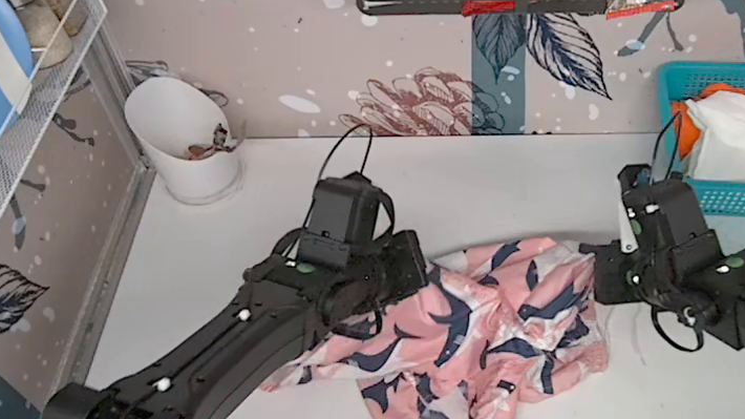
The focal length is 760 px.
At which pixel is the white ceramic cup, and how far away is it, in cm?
(185, 131), 109.8 cm
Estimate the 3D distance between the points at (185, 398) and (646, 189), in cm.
45.4
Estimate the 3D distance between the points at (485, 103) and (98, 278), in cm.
65.1
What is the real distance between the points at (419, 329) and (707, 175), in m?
0.476
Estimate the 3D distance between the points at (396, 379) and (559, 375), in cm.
20.4
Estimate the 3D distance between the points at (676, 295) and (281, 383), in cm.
49.5
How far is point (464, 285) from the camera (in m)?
0.923
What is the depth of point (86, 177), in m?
1.130
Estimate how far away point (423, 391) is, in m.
0.952
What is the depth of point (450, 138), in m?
1.282
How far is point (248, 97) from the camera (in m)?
1.224
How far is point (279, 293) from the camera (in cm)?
62.9
